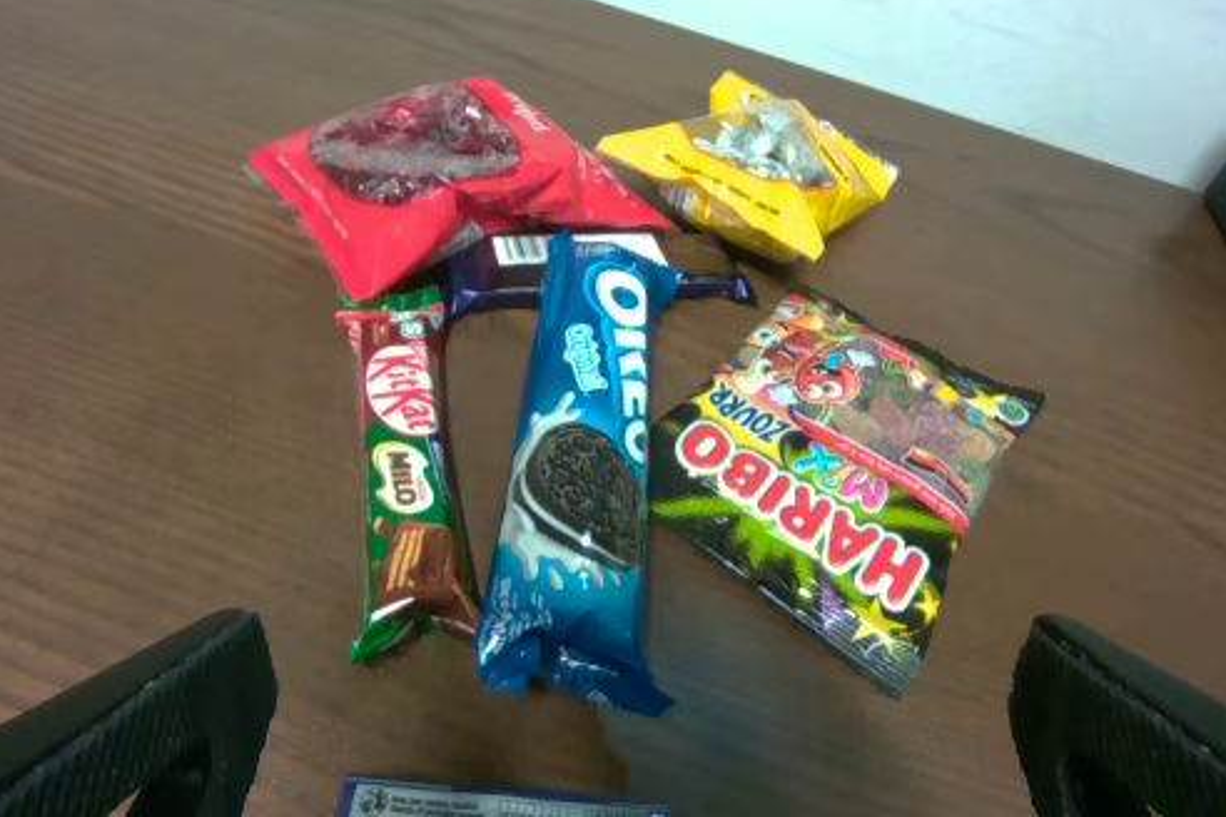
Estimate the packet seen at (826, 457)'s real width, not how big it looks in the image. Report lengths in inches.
4.4 inches

